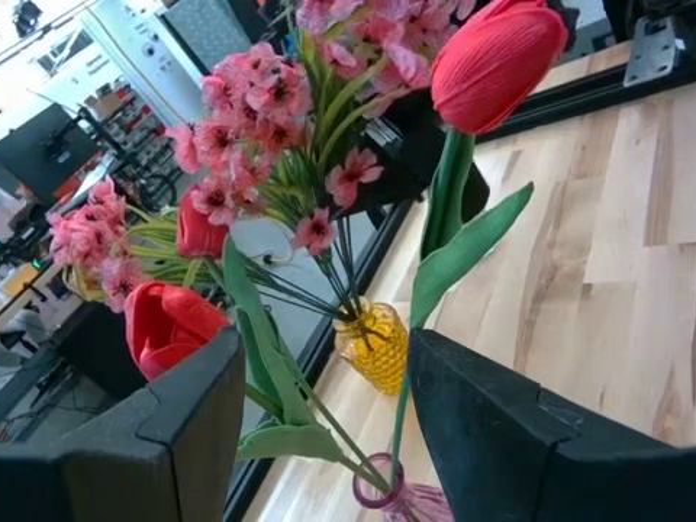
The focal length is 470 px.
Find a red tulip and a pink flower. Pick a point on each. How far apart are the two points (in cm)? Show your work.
Red tulip: pixel (495, 60), depth: about 14.1 cm
Pink flower: pixel (315, 232), depth: about 30.9 cm
Gap across the image: about 6.0 cm
Depth gap = 30.9 - 14.1 = 16.8 cm
Distance = sqrt(gap across the image^2 + depth gap^2) = sqrt(6.0^2 + 16.8^2) = 17.8 cm
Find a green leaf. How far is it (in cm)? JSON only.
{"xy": [450, 261], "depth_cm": 18.7}
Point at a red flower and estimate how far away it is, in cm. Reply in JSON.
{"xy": [202, 237], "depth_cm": 27.1}
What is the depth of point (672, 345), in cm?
35.8
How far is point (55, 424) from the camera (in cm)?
275.7
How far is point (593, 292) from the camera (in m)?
0.432
